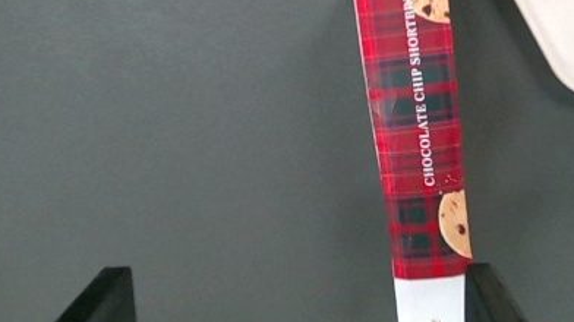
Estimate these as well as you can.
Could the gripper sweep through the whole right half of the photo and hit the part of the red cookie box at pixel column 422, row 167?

yes

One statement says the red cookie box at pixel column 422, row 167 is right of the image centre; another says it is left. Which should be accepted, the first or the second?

the first

